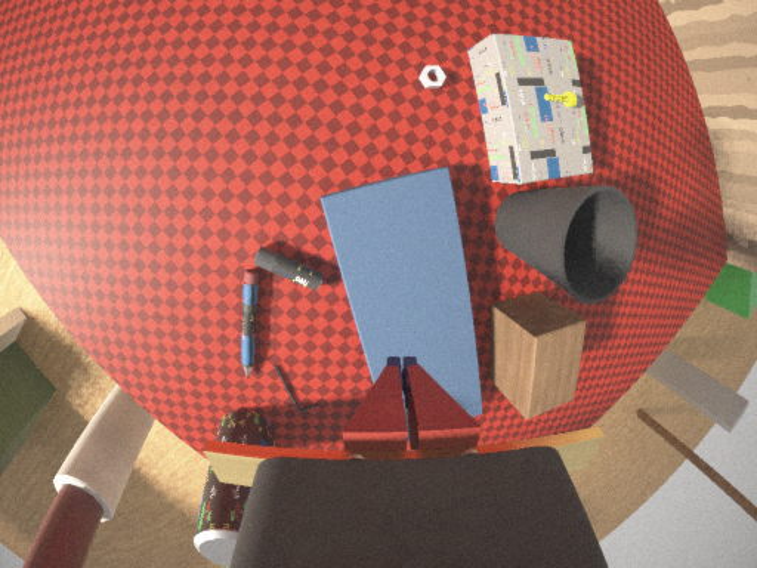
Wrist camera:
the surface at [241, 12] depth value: 0.184m
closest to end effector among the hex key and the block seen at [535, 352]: The block
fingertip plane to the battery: 0.099m
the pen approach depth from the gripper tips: 0.091m
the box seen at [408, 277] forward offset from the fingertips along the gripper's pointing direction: 0.102m
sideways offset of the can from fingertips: 0.109m left
